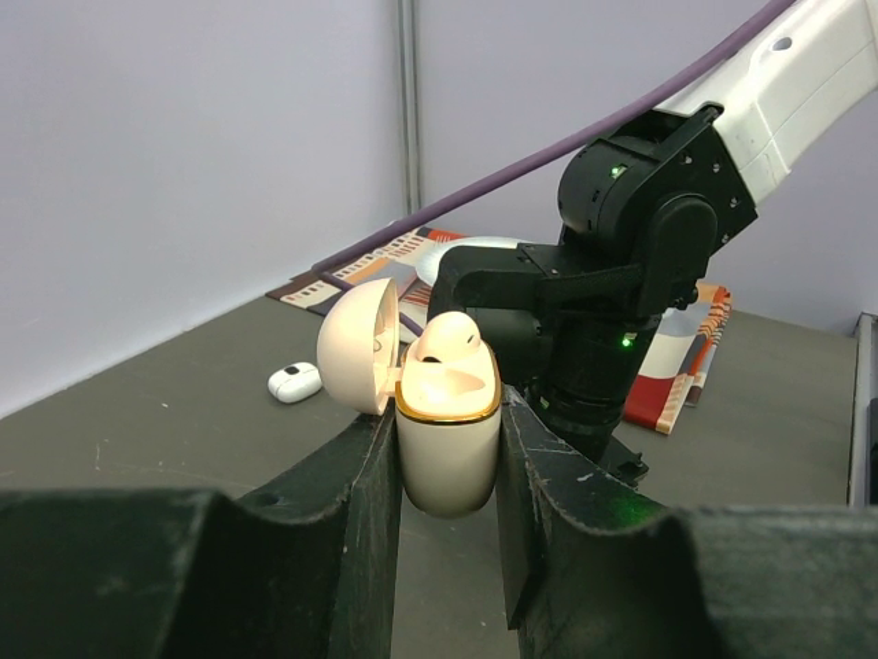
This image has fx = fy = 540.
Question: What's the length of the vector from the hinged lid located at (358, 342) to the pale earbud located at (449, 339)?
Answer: 28 mm.

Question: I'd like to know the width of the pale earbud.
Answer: 14 mm.

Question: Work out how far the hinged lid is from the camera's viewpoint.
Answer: 104 mm.

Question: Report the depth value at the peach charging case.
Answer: 109 mm.

